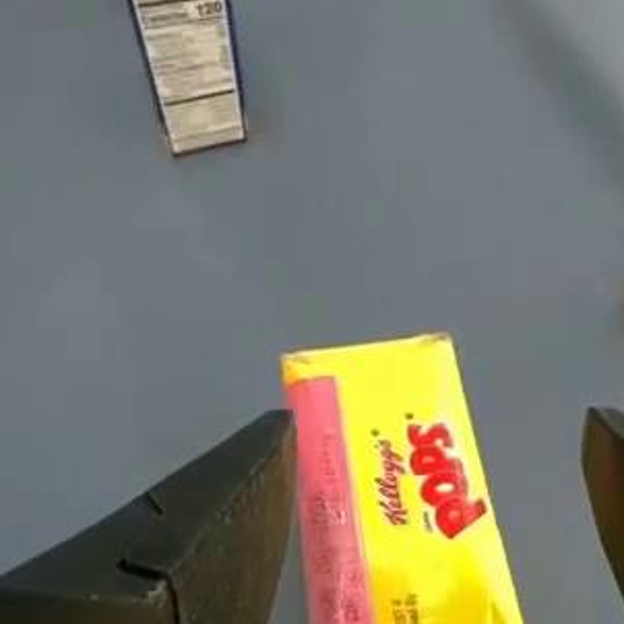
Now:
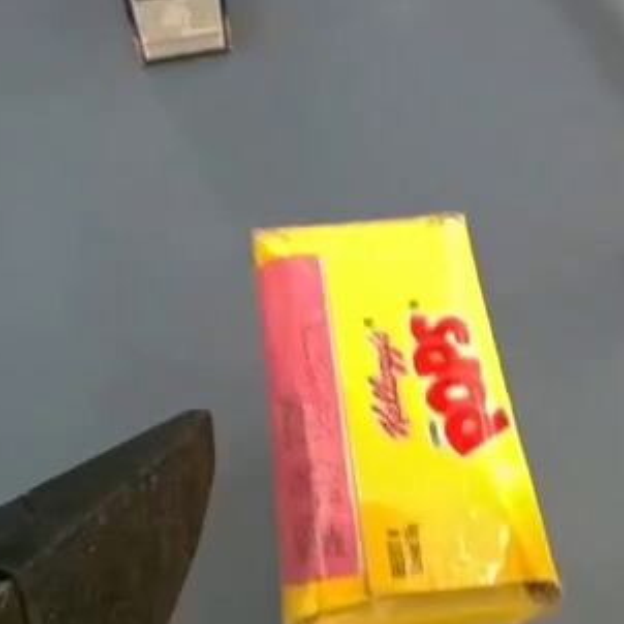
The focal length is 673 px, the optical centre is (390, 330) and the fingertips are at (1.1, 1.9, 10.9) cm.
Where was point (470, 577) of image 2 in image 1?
out of view
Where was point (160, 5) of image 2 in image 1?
[187, 108]
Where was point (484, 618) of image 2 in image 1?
out of view
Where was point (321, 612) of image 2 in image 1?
out of view
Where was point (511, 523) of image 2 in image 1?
[489, 591]
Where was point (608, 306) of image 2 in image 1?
[593, 366]
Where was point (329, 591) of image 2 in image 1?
out of view
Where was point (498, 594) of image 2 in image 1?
out of view
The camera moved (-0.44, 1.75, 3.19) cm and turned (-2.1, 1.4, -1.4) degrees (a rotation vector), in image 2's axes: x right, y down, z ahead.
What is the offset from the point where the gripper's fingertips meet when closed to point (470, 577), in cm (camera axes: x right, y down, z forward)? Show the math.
Match in image 1: out of view, so can't triangulate
Depth: about 10.5 cm
Right of the camera = (x - centre x) * depth / focal length = (470 - 390) * 10.5 / 673 = 1.2 cm
Down from the camera = (y - centre y) * depth / focal length = (577 - 330) * 10.5 / 673 = 3.9 cm
Offset = (right, down, depth) - fingertips = (1.2, 3.9, 10.5) - (1.1, 1.9, 10.9) = (0.1, 2.0, -0.4) cm
Between the fingers? maybe
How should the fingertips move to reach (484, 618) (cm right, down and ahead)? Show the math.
Match in image 1: out of view, so can't triangulate
Depth: about 10.7 cm
Right of the camera = (x - centre x) * depth / focal length = (484 - 390) * 10.7 / 673 = 1.5 cm
Down from the camera = (y - centre y) * depth / focal length = (618 - 330) * 10.7 / 673 = 4.6 cm
Offset = (right, down, depth) - fingertips = (1.5, 4.6, 10.7) - (1.1, 1.9, 10.9) = (0.4, 2.7, -0.2) cm
Between the fingers? no
